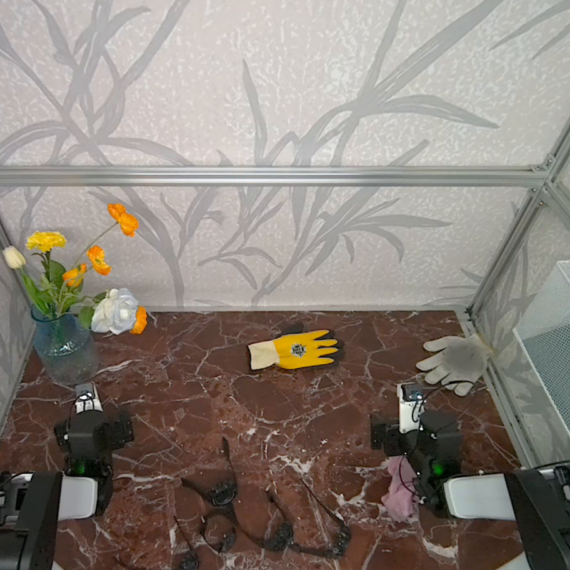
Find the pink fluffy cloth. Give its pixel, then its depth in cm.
(400, 499), 84.8 cm
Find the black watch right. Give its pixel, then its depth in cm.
(339, 549), 80.3 cm
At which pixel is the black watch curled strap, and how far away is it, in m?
(220, 529), 0.868 m
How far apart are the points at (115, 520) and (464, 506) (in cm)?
60.9
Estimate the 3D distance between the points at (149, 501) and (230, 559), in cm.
19.3
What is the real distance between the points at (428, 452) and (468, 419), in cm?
33.3
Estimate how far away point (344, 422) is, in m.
1.020
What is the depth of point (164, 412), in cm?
103.7
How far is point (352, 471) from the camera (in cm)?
94.4
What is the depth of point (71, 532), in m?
0.863
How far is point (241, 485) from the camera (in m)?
0.924
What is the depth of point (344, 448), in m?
0.978
